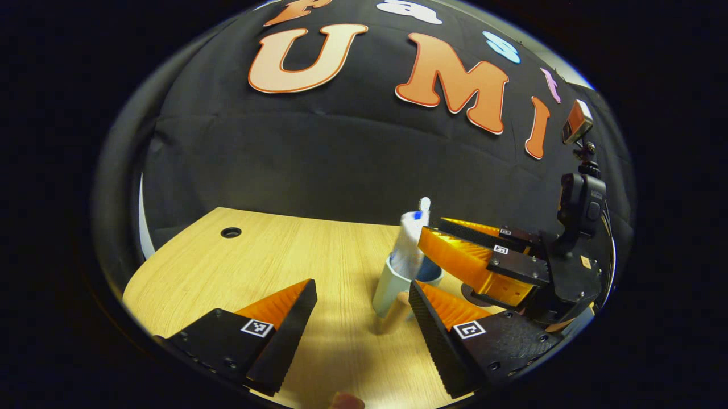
- Would you say the spot at 396,292 is behind the wooden desktop at 273,267, depth-wise, from the camera's view?
- Nope
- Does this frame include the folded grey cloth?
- Nope
- Checking: how far is the spot at 233,305 from my camera right now? Roughly is fine. Write numbers in words.
- Seven inches
